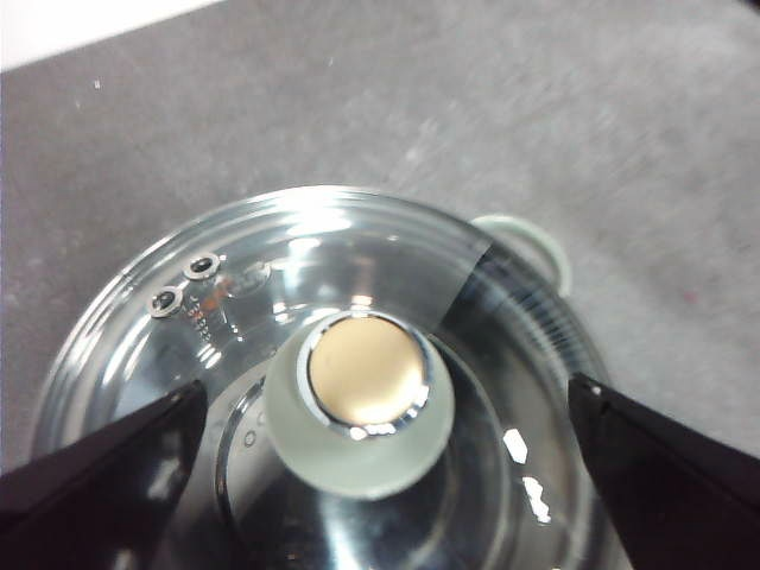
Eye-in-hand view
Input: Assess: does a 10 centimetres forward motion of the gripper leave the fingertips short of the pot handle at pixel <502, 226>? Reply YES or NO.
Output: YES.
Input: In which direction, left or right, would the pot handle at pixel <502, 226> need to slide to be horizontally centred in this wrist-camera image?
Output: Left.
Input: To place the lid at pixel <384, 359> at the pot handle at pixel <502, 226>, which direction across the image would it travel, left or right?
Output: Right.
